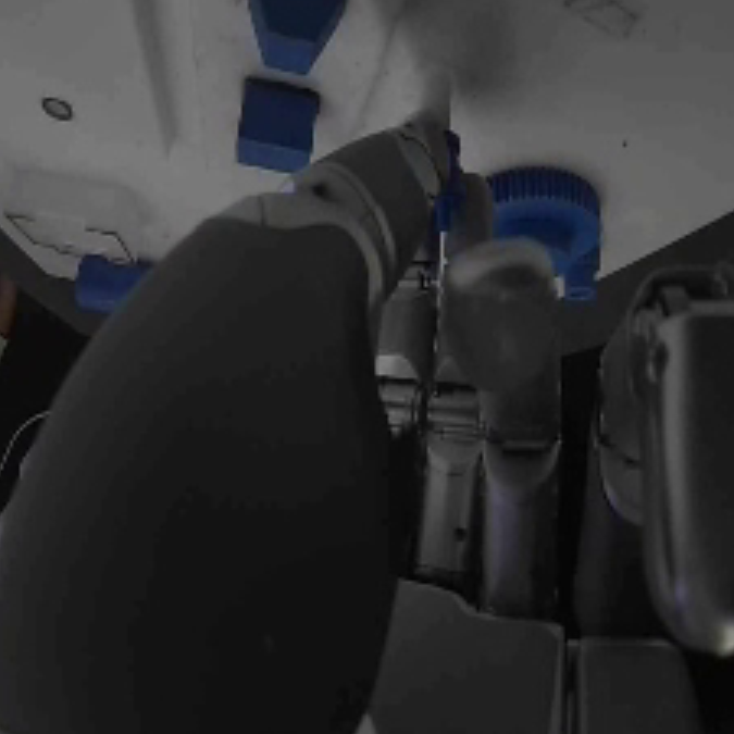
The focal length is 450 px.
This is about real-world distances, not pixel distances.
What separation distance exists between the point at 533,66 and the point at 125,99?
0.13m

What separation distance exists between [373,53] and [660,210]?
5.40 inches

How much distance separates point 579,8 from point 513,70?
25 millimetres

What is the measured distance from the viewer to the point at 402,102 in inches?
5.04

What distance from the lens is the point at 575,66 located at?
0.344ft

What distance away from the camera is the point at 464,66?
11.2cm

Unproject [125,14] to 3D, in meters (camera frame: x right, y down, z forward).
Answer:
(-0.062, -0.072, 0.087)

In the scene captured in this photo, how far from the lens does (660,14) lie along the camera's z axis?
0.274 ft

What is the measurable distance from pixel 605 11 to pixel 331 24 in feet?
0.23

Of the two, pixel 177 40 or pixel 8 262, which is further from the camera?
pixel 8 262

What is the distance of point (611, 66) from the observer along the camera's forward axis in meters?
0.10

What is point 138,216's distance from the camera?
212mm

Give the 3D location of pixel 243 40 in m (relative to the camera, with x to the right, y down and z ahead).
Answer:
(-0.031, -0.067, 0.097)

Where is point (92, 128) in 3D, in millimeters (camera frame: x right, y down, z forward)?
(-100, -69, 132)

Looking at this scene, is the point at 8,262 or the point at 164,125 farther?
the point at 8,262

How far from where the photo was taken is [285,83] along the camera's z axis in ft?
0.37

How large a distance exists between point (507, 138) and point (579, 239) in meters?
0.05

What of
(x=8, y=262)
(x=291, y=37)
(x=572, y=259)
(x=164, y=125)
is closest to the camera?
(x=291, y=37)

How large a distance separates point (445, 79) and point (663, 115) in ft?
0.24

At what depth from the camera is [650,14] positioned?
0.277 ft

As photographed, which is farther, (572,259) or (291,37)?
(572,259)

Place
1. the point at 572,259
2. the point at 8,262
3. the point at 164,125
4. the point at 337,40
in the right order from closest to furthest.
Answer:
the point at 337,40, the point at 164,125, the point at 572,259, the point at 8,262

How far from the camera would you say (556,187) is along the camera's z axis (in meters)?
0.14
